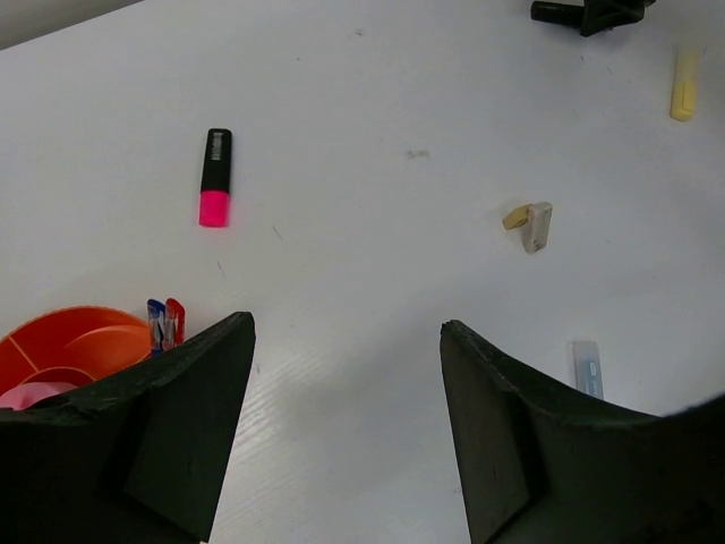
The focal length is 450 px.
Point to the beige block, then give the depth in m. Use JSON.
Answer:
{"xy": [534, 224], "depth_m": 0.439}

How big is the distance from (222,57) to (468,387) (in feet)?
1.636

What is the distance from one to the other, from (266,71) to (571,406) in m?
0.503

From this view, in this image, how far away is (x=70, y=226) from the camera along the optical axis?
1.381 feet

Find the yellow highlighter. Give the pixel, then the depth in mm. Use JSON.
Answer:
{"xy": [683, 98], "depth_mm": 537}

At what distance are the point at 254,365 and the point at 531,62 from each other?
0.476m

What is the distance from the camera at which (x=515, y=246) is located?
47.0cm

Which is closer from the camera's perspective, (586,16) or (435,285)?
(435,285)

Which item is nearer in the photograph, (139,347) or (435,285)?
(139,347)

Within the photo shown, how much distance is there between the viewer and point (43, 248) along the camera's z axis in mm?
413

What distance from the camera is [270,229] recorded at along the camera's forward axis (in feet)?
1.455

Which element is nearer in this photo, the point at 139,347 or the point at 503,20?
the point at 139,347

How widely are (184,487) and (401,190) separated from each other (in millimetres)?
408

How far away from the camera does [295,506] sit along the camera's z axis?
382 millimetres

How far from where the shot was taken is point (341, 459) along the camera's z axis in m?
0.397

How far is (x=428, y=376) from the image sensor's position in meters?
0.424

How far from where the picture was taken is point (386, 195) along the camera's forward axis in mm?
468

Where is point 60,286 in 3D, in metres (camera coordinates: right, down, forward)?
(-0.278, 0.009, 0.406)

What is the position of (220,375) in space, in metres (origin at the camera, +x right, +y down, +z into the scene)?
(-0.037, 0.026, 0.117)
